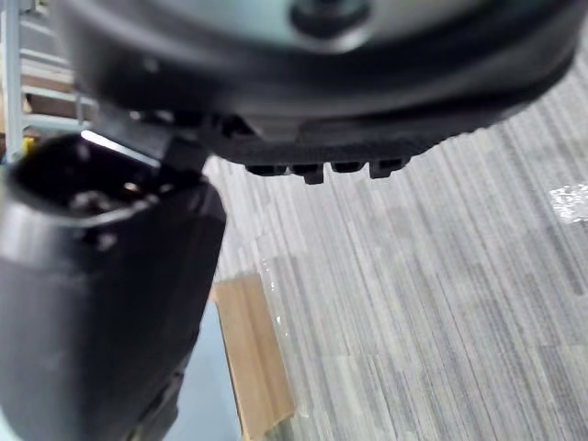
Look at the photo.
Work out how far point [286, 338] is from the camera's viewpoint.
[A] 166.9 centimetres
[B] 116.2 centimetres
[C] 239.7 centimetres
B
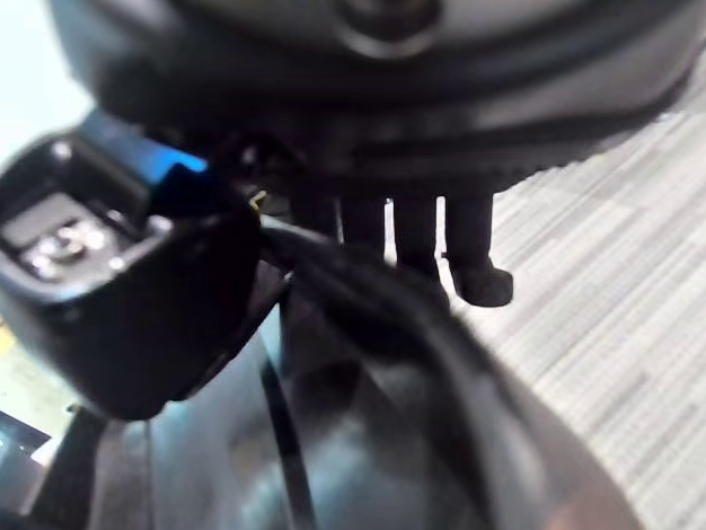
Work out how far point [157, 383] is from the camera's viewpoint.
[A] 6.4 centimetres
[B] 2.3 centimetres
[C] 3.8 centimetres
A
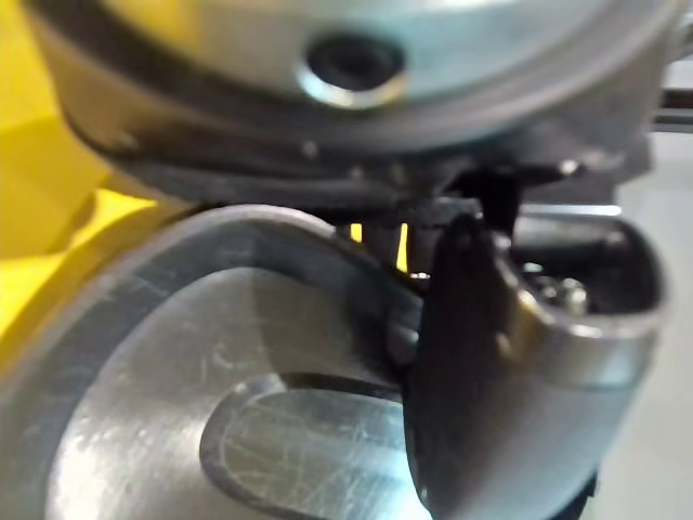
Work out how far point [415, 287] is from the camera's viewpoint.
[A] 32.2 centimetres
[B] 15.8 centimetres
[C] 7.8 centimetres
C
